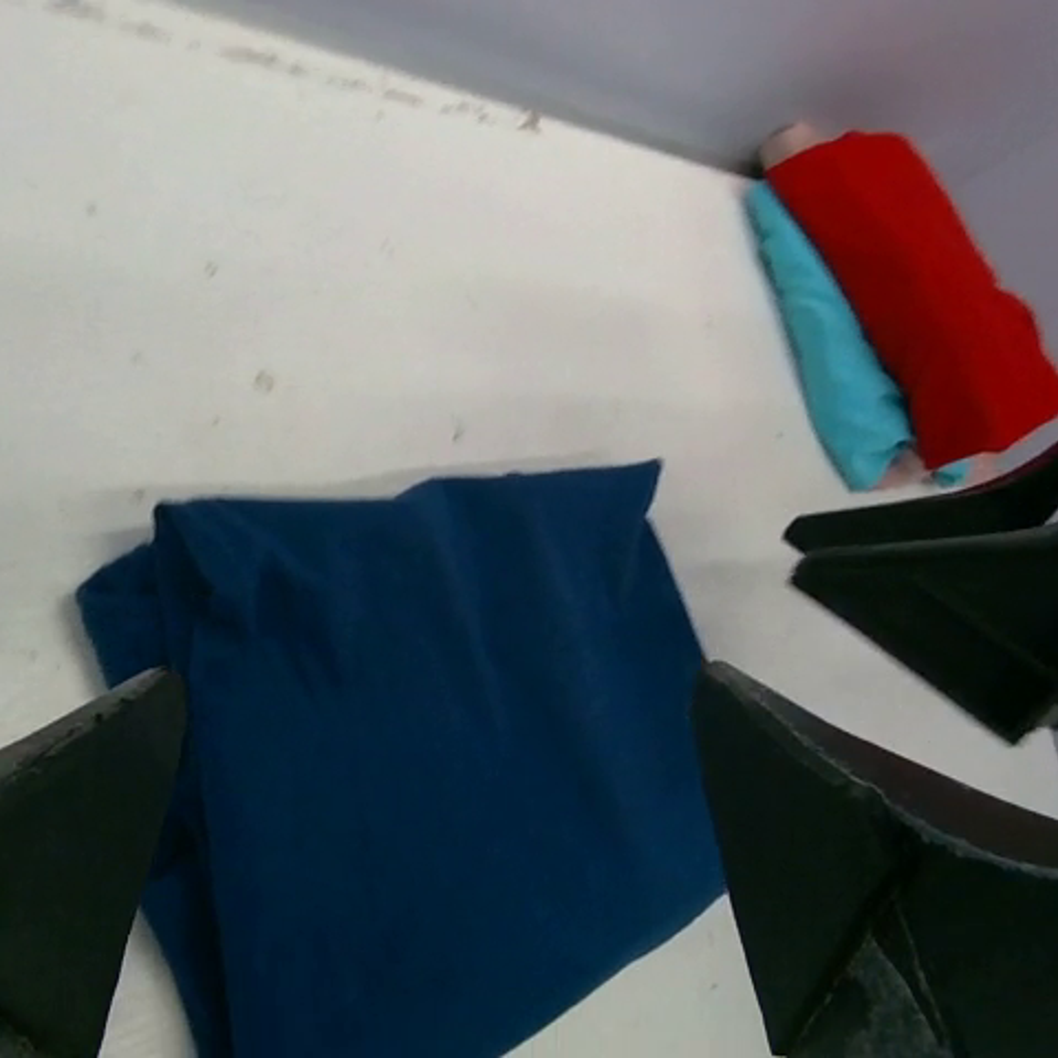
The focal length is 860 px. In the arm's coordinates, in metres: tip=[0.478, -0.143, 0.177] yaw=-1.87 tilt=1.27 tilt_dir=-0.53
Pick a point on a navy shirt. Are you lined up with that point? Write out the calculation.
Navy shirt: pixel (428, 728)
Going straight down, the gripper lands at: (159, 756)
Gap right in the picture ≈ 0.087 m
Gap up in the picture ≈ 0.013 m
Picture right, in the arm's axes = (cos(yaw), sin(yaw)) = (cos(-1.87), sin(-1.87)) = (-0.295, -0.956)
Picture up, in the arm's axes = (-sin(yaw), cos(yaw)) = (0.956, -0.295)
Move = gap right × picture right + gap up × picture up = 0.087 × (-0.295, -0.956) + 0.013 × (0.956, -0.295) = (-0.013, -0.087) m
Target = tip + move = (0.478, -0.143) + (-0.013, -0.087) = (0.465, -0.230) m
Distance to move = √((-0.013)² + (-0.087)²) = 0.088 m
Lined up (within 0.02 m)? 0.088 ≥ 0.02, so no
